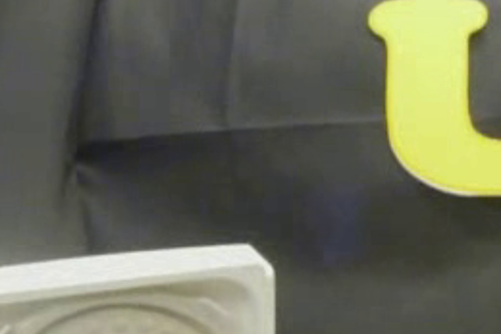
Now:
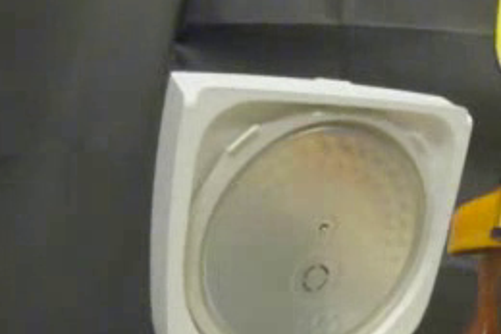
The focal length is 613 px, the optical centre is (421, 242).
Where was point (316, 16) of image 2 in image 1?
[201, 122]
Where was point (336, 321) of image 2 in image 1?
out of view
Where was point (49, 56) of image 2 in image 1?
out of view
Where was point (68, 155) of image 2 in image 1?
out of view
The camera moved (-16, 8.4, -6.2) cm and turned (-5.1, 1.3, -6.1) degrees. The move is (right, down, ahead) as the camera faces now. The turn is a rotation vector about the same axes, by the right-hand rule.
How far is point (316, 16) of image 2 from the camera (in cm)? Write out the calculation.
Match in image 1: (201, 122)
Lens distortion: too large to triangulate
Estimated depth ≈ 92.6 cm
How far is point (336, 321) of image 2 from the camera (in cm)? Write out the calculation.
Match in image 1: out of view, so can't triangulate
Estimated depth ≈ 50.7 cm
